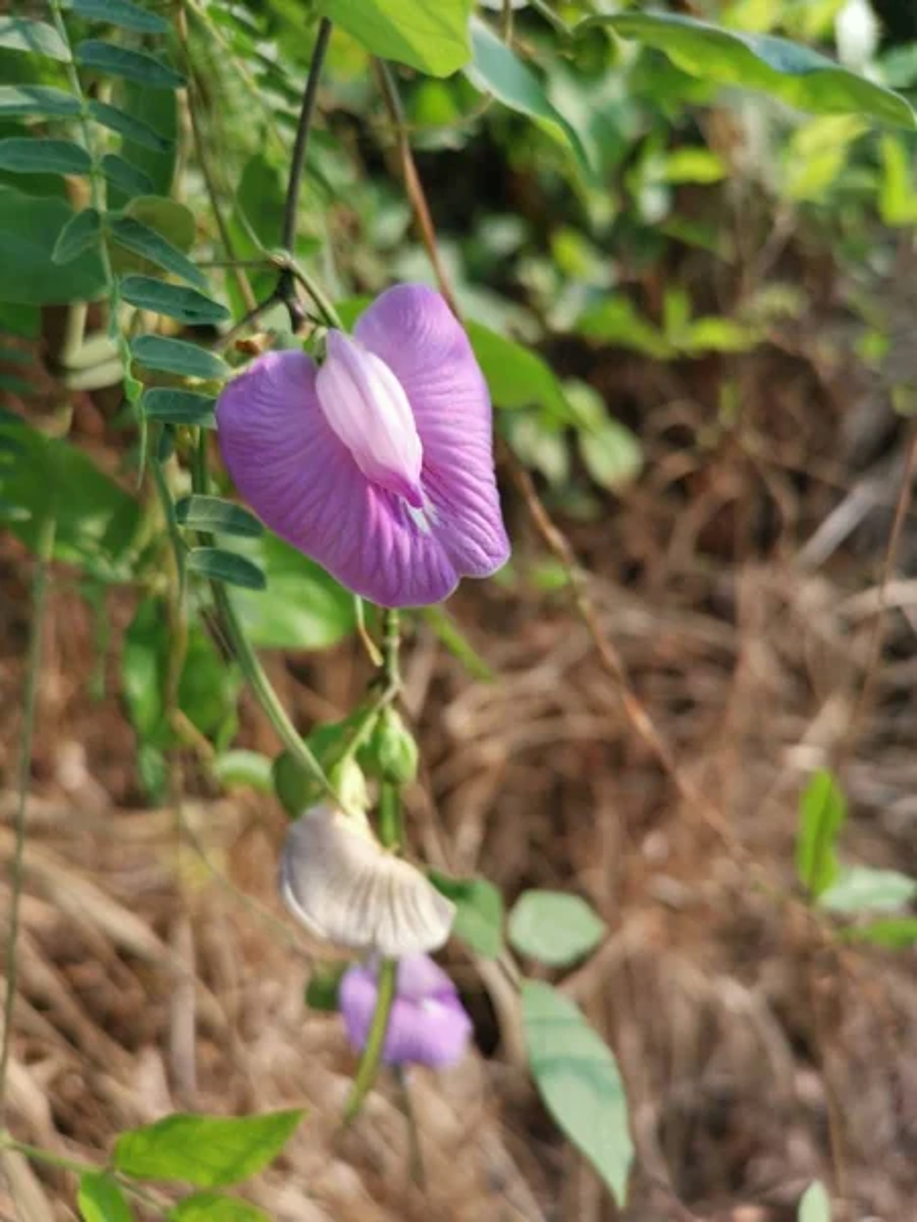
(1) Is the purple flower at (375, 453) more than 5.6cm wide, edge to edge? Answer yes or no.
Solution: No
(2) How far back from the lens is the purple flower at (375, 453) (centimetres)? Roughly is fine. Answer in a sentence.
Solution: From the viewpoint of this photo, the purple flower at (375, 453) is 23cm away.
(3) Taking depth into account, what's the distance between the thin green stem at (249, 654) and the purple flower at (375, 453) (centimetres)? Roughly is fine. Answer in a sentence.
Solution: In the real scene, the thin green stem at (249, 654) and the purple flower at (375, 453) are separated by 3cm, point to point.
